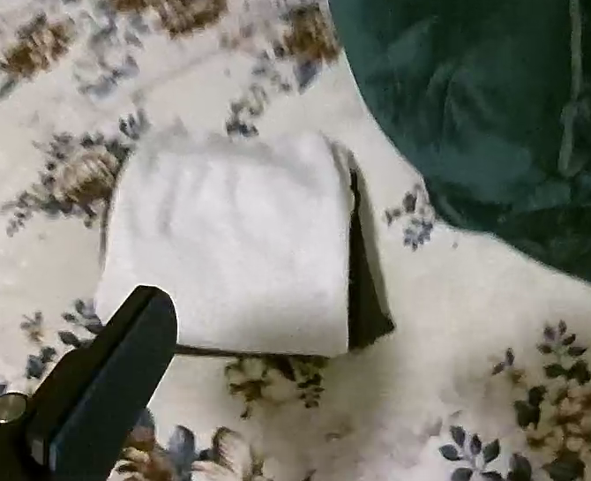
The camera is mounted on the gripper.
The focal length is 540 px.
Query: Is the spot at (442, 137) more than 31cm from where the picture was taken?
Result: Yes.
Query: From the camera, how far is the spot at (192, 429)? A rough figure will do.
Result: About 56cm from the camera.
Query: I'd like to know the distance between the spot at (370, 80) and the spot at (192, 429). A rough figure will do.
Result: About 49cm, straight-line.
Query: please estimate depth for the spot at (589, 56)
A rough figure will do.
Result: The spot at (589, 56) sits about 56cm away.
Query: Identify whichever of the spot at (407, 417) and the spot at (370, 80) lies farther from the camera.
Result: The spot at (370, 80) is farther.
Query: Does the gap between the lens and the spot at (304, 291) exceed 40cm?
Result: Yes.
